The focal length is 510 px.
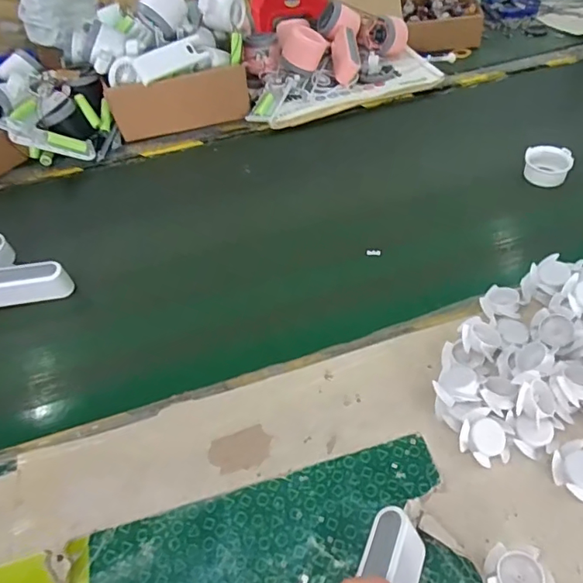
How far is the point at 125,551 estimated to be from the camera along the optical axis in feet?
1.214

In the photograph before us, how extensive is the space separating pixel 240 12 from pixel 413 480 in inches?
27.18

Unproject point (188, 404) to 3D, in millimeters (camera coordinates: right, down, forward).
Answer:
(-85, 94, 443)

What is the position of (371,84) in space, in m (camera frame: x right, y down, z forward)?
(0.126, -0.323, 0.771)

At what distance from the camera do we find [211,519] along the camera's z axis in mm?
377

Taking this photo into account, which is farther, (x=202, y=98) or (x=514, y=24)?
(x=514, y=24)

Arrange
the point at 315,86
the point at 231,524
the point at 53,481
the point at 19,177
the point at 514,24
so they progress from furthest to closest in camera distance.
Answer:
the point at 514,24 > the point at 315,86 > the point at 19,177 > the point at 53,481 > the point at 231,524

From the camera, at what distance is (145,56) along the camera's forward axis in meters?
0.687

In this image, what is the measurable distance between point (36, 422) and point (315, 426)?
340 mm

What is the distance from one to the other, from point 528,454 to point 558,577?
7.9 centimetres

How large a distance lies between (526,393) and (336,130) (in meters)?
0.480

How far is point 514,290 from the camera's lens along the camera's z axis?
462 millimetres

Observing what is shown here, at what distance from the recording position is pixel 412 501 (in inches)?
14.11

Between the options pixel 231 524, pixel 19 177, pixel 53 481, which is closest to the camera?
pixel 231 524

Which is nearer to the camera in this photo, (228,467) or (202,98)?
(228,467)

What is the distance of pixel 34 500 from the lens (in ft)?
1.323

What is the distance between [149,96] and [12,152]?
7.91 inches

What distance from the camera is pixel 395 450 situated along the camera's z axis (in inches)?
15.57

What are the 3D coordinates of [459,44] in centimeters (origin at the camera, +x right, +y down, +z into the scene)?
(28.6, -42.1, 82.8)

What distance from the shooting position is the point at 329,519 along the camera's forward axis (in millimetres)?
369

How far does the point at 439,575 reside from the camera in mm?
336
